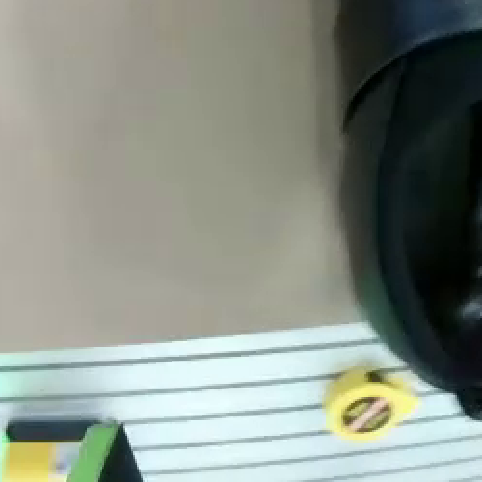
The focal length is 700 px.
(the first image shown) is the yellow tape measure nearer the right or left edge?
right

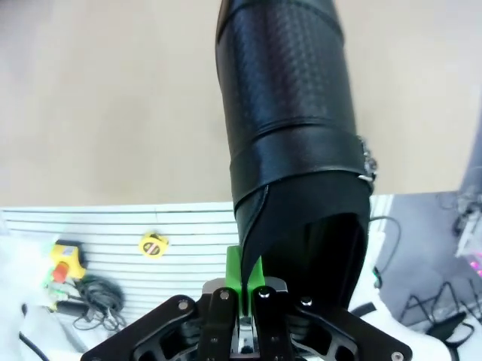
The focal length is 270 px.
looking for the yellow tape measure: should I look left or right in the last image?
left

